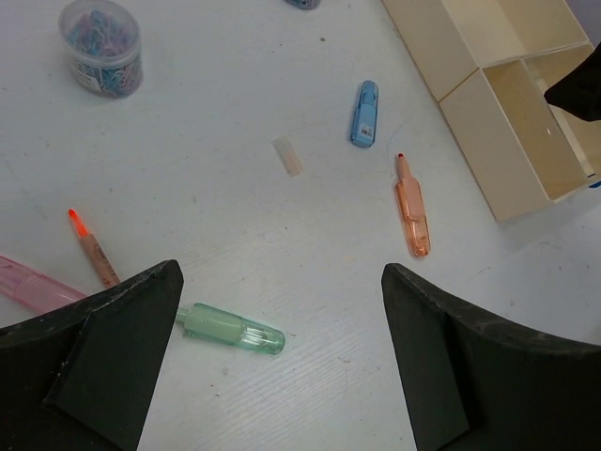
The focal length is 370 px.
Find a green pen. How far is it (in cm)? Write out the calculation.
Pixel: (205, 321)
Endpoints: (227, 343), (233, 315)
Apparent size = sqrt((233 - 227)^2 + (343 - 315)^2) = 29 px
Real size: about 2.3 cm
Depth = focal length * real size / apparent size = 370 * 2.3 / 29 = 29.3 cm
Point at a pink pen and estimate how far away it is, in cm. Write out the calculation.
Pixel: (44, 295)
Endpoints: (29, 306), (43, 276)
Apparent size = sqrt((43 - 29)^2 + (306 - 276)^2) = 33 px
Real size: about 2.3 cm
Depth = focal length * real size / apparent size = 370 * 2.3 / 33 = 25.8 cm
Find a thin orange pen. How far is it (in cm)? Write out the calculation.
Pixel: (409, 197)
Endpoints: (400, 154), (422, 256)
Apparent size = sqrt((422 - 400)^2 + (256 - 154)^2) = 104 px
Real size: about 11.7 cm
Depth = focal length * real size / apparent size = 370 * 11.7 / 104 = 41.6 cm
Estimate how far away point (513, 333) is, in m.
0.077
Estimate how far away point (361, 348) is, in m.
0.348
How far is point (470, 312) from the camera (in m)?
0.092
